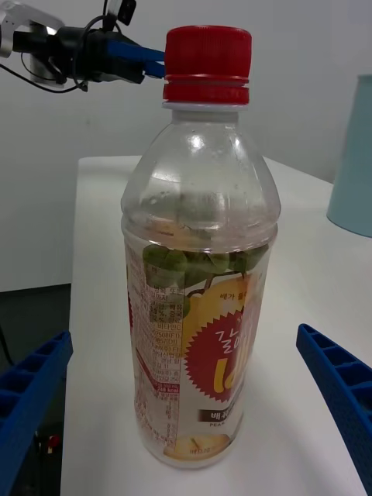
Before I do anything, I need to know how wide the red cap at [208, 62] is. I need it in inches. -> 1.2 inches or so.
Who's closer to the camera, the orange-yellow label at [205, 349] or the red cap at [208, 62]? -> The closer one is the red cap.
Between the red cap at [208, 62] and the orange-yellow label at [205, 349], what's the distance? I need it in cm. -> Somewhere around 10.8 centimetres.
